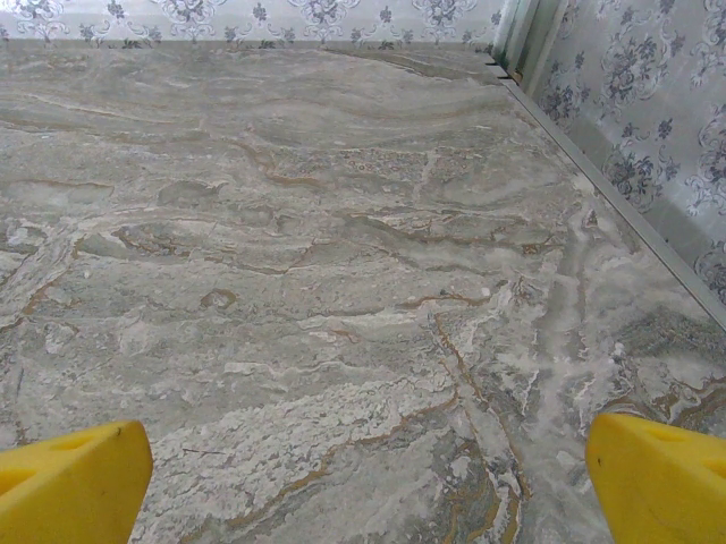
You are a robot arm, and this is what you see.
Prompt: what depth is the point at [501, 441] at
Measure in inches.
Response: 6.5 inches

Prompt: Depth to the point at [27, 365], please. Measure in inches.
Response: 6.5 inches

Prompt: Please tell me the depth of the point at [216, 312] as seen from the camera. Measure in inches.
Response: 7.5 inches

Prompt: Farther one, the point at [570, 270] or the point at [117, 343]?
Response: The point at [570, 270]

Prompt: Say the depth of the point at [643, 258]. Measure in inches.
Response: 9.5 inches

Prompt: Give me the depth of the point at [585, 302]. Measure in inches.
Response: 8.5 inches

